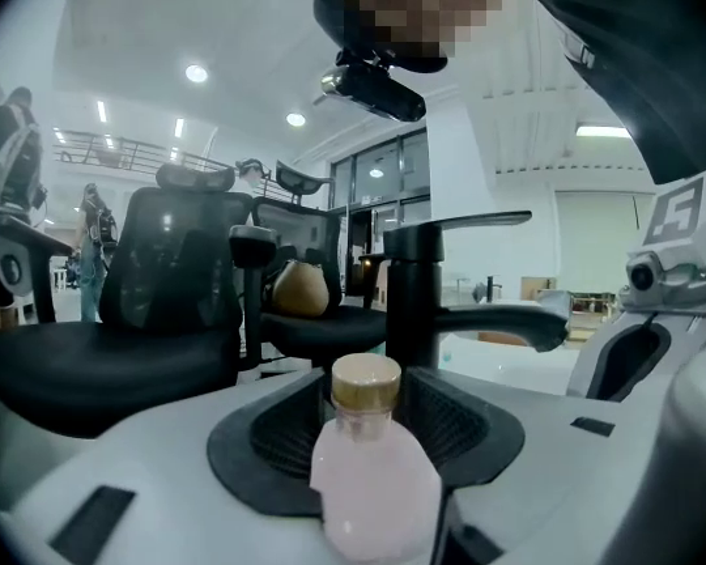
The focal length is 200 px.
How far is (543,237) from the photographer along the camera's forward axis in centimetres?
255.7

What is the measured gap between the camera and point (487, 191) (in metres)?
3.124

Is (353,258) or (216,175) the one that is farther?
(353,258)

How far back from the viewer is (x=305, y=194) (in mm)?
1166

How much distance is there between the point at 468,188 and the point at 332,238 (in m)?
3.621

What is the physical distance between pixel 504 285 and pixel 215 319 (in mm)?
4064

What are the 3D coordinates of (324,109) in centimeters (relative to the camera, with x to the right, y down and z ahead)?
(-85.6, -481.2, 441.0)

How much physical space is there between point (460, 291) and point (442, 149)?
3.109 metres

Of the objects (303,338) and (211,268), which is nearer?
(303,338)

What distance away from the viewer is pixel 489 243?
319.5 centimetres

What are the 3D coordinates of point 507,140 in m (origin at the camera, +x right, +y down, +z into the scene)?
(2.177, -2.034, 1.948)

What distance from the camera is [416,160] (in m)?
4.403

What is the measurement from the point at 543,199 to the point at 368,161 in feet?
15.362

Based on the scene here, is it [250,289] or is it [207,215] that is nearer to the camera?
[250,289]

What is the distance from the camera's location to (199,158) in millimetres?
4061

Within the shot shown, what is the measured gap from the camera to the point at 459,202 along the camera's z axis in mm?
3482

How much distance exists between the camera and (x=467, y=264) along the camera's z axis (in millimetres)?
3480
